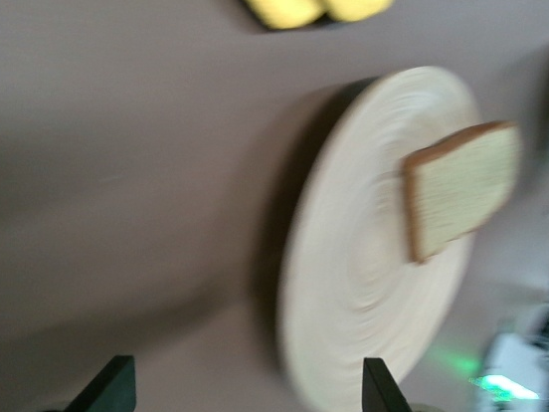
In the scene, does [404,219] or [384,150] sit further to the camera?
[404,219]

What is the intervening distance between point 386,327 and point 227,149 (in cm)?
26.4

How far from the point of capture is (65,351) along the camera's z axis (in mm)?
185

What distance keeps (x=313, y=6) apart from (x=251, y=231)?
143 mm

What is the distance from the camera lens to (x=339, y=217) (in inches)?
11.23

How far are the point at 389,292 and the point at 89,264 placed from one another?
28.6 cm

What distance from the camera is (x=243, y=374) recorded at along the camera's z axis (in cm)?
28.1

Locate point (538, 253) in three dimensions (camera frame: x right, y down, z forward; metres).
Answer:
(0.702, 0.126, 1.012)

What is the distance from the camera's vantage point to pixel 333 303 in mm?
307

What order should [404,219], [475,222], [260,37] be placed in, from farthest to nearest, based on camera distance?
[475,222] > [404,219] > [260,37]

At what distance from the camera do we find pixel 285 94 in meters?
0.254

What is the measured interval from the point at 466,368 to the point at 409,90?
2.175 ft

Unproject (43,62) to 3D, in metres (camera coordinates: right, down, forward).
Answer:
(-0.094, -0.058, 0.157)

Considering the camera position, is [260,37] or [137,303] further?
[260,37]

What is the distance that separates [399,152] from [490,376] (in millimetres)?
722

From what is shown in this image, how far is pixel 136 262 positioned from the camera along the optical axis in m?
0.203

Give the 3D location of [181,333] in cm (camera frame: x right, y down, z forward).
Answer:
(-5.7, 7.9, 23.4)

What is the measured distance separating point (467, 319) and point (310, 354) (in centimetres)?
50.5

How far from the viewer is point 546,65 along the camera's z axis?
0.678 meters

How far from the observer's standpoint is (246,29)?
223 mm

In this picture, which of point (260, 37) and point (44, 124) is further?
point (260, 37)

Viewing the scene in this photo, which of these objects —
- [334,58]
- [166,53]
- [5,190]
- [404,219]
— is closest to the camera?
[5,190]

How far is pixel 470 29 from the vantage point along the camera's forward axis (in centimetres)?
43.2
